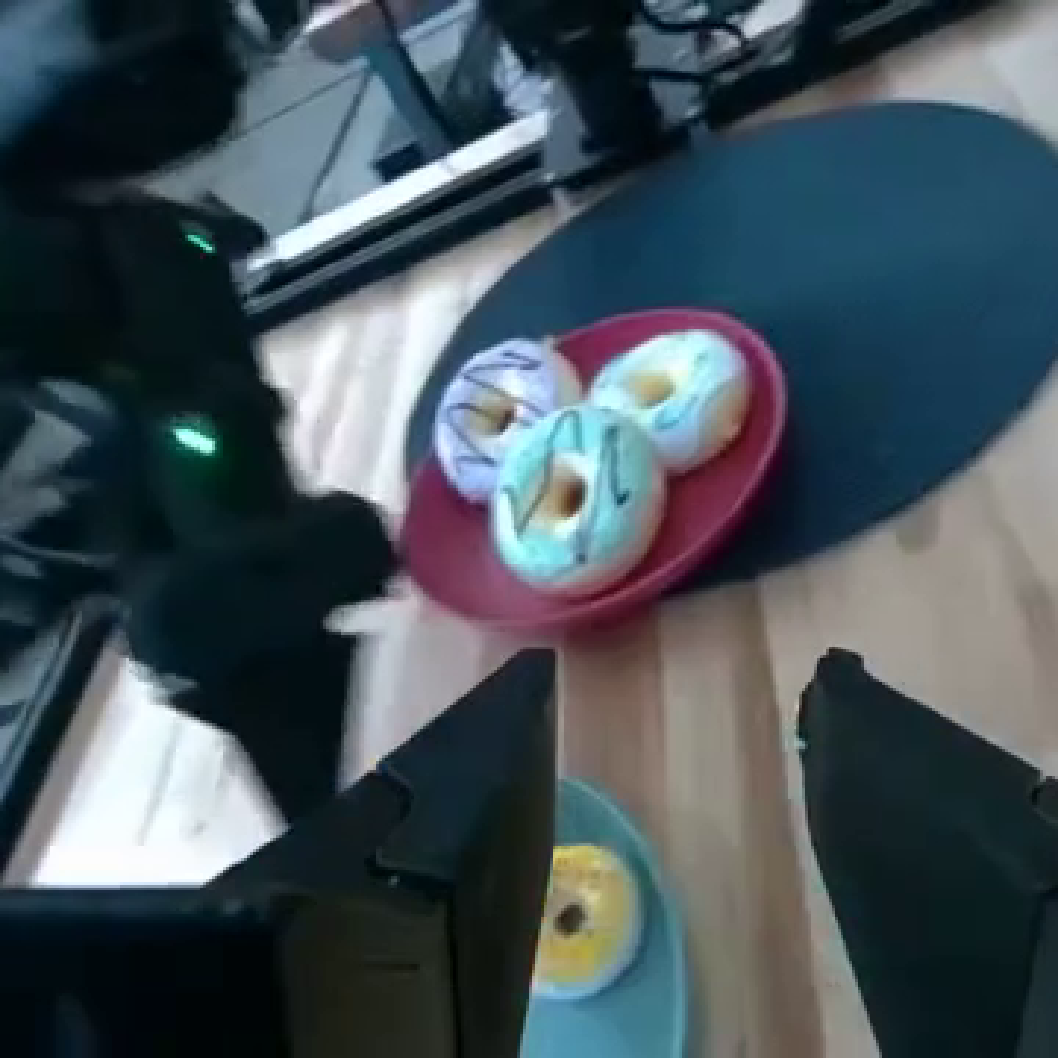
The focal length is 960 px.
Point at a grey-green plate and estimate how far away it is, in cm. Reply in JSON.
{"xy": [648, 1003], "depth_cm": 29.2}
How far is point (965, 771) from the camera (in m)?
0.076
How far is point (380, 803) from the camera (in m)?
0.069
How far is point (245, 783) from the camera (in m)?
0.447
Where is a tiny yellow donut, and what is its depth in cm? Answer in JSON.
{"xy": [583, 953], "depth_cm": 29.7}
